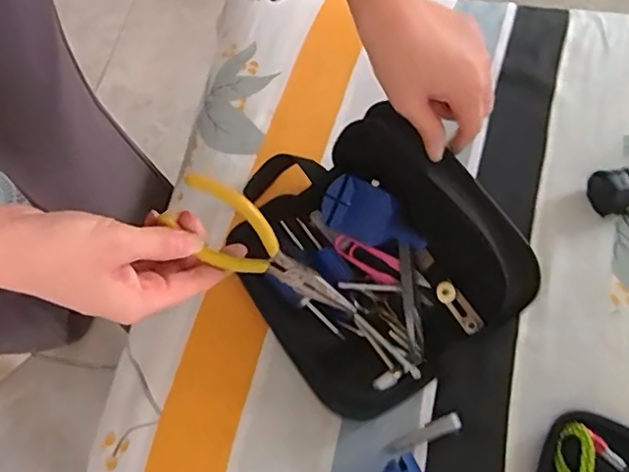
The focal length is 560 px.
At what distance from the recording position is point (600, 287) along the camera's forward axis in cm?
47.7

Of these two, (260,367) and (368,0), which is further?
(260,367)

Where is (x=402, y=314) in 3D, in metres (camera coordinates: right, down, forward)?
(0.072, 0.064, 0.458)

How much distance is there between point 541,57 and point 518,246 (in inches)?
11.40

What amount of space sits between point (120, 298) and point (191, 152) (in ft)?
0.963

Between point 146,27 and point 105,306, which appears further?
point 146,27

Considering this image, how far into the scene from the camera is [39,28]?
0.411 meters

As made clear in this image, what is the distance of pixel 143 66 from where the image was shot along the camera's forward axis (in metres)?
1.098

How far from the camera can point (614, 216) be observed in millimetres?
504

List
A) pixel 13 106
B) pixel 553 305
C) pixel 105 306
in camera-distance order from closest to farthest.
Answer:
pixel 105 306 → pixel 13 106 → pixel 553 305

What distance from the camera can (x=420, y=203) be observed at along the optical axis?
442 millimetres

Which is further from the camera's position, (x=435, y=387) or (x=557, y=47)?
(x=557, y=47)

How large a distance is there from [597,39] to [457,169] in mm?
307

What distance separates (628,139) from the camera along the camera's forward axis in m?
0.539

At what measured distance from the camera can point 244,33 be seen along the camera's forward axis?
2.045 ft

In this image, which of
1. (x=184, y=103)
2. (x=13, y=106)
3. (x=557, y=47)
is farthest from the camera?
(x=184, y=103)

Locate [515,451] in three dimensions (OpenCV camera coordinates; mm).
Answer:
(149, 160, 416)

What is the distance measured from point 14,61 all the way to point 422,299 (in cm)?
35.5

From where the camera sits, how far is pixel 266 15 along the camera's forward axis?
2.040 ft

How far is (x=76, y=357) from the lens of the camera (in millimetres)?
847

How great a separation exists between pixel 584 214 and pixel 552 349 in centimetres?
13.7

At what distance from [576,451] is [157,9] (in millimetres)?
1093

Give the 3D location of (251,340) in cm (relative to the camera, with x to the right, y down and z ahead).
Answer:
(-5.1, 8.5, 46.4)
